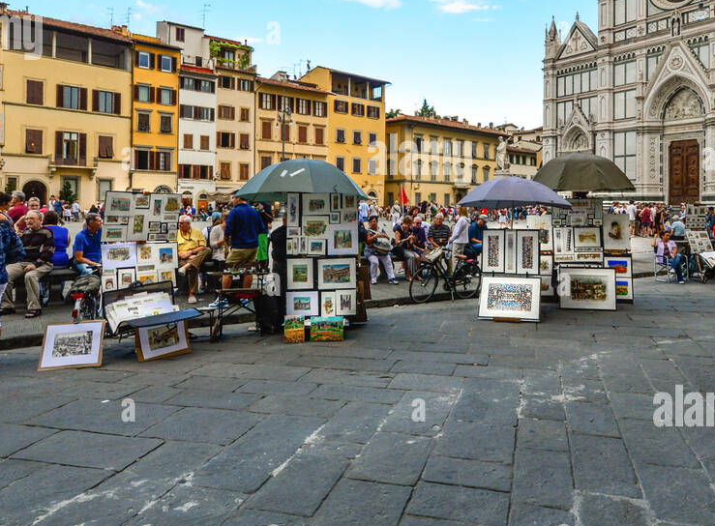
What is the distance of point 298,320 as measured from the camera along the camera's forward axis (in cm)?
747

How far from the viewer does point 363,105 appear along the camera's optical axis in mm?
44069

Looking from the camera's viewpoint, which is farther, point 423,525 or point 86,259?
point 86,259

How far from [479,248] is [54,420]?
8.91 meters

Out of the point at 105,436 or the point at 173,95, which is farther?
the point at 173,95

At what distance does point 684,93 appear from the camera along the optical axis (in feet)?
108

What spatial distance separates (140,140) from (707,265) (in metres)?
30.4

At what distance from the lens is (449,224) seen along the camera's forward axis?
17.7 meters

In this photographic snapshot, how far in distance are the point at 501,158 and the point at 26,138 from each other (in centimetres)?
2410

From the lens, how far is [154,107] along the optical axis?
34.5 metres

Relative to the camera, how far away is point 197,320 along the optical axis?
8773mm

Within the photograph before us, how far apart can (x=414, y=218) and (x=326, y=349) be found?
28.3ft

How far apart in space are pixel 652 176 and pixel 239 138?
26906mm

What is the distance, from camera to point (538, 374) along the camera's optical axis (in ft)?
18.4

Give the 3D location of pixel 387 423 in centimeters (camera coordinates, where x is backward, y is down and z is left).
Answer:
(-437, 116, -24)

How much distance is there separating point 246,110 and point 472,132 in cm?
2072

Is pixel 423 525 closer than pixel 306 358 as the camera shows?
Yes

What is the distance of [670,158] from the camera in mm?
34007

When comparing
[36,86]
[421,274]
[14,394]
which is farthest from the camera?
[36,86]

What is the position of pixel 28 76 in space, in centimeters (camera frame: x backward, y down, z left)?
(-3035, -953, 1646)

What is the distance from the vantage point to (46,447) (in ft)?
13.7

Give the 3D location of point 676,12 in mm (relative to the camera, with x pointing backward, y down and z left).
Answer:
(-32742, -15628, -19915)

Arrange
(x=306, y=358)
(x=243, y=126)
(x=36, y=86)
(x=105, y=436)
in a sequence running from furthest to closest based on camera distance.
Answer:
(x=243, y=126)
(x=36, y=86)
(x=306, y=358)
(x=105, y=436)
